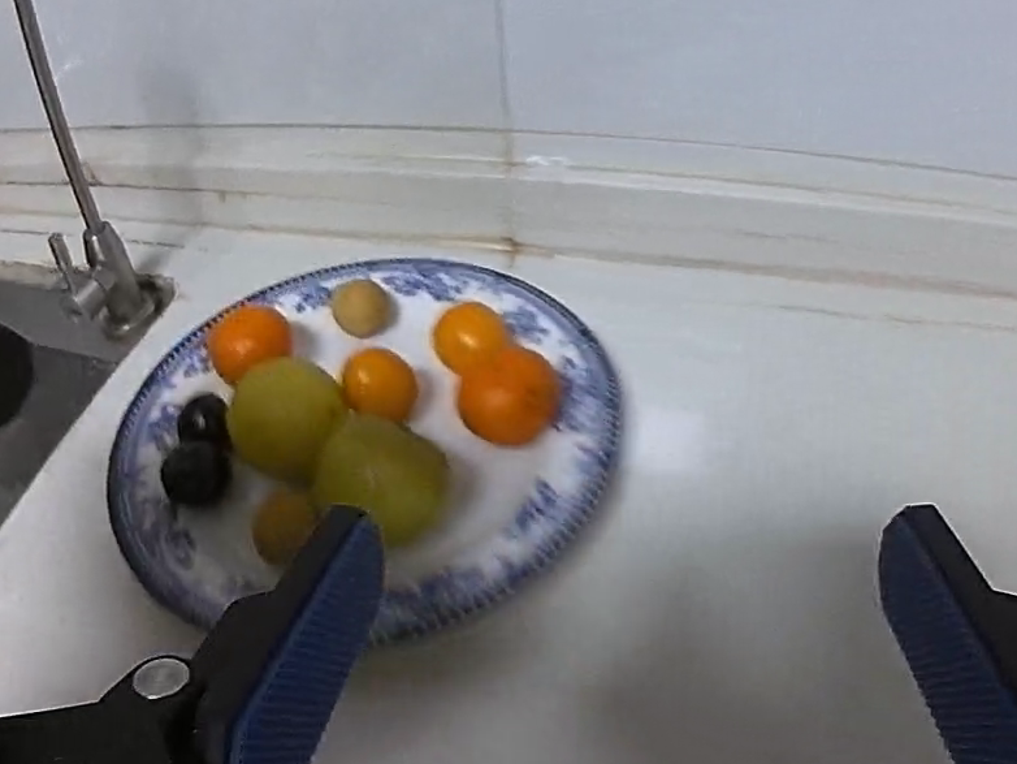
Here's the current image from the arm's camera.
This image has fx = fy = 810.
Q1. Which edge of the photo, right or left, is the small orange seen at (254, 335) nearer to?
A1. Left

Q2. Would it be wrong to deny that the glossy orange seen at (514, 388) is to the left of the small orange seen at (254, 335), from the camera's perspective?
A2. No

